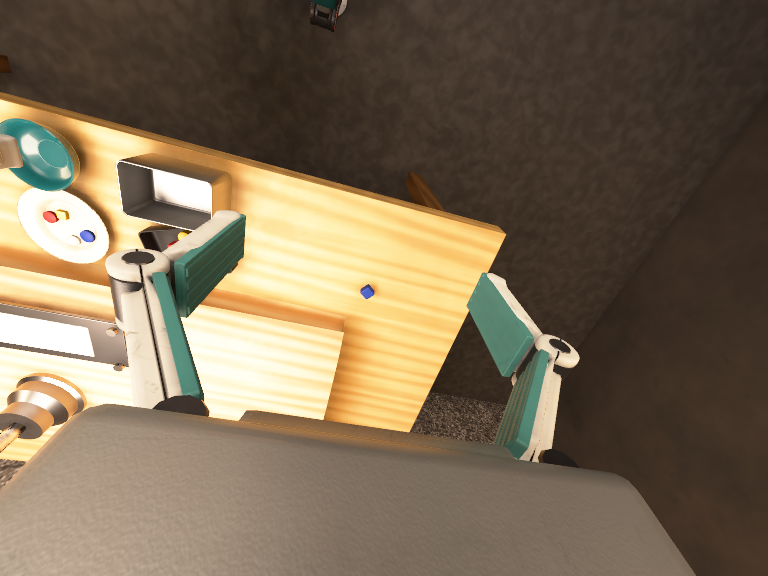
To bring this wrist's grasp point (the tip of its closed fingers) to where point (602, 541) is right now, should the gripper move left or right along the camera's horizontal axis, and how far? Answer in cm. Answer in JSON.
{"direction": "right", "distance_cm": 4.3}

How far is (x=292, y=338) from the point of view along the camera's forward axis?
0.651 meters

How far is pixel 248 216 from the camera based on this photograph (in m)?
0.609

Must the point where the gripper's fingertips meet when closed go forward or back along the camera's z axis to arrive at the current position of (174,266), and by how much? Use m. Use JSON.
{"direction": "back", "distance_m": 0.062}

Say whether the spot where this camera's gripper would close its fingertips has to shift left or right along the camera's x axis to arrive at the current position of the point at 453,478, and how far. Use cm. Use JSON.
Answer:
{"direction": "right", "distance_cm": 2.1}

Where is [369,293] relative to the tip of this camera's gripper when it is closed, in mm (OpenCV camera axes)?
(-22, 23, 512)

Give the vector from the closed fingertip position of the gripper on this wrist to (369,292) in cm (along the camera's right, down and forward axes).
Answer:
(-2.2, 2.0, 51.0)

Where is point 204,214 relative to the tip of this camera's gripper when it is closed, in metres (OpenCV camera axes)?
(-0.327, -0.127, 0.421)

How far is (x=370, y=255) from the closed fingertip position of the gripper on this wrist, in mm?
490

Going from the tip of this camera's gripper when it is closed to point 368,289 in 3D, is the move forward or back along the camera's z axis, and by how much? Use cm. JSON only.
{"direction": "forward", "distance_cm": 50.7}

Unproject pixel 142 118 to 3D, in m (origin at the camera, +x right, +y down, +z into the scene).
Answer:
(-0.886, -0.622, 1.160)

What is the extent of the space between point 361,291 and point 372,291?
24 millimetres

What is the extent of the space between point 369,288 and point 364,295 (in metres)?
0.020

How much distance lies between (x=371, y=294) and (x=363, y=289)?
0.80 inches

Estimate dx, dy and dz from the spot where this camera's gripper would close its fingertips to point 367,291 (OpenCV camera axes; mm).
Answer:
(-26, 18, 509)

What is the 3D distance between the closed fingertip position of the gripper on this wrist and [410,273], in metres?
0.515

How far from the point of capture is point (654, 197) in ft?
4.494

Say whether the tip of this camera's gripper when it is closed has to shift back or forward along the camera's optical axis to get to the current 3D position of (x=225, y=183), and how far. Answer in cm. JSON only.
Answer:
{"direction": "forward", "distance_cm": 37.2}

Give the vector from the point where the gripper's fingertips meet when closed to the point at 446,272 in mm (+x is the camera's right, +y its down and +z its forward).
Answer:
(145, -23, 512)

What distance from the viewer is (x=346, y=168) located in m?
1.270
